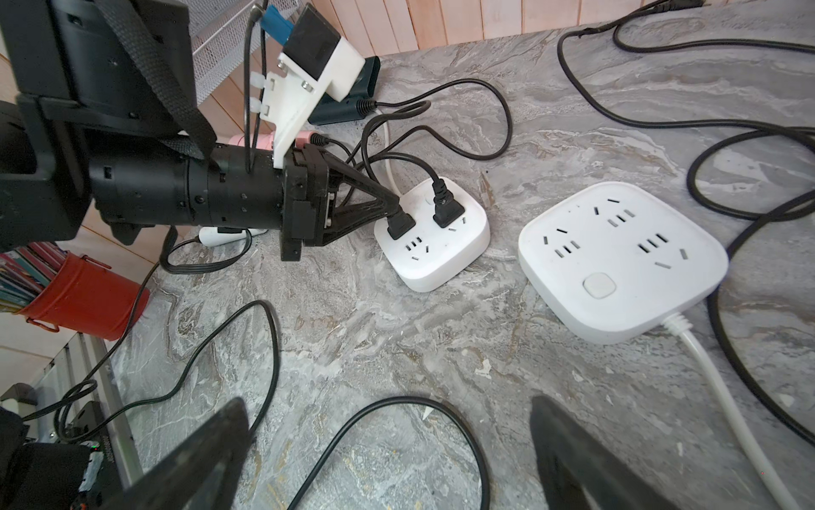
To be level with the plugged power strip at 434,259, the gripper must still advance 6in.
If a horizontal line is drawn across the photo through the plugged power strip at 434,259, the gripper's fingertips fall below it.
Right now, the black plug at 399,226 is 8in from the gripper tips.
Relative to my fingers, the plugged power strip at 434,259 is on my right.
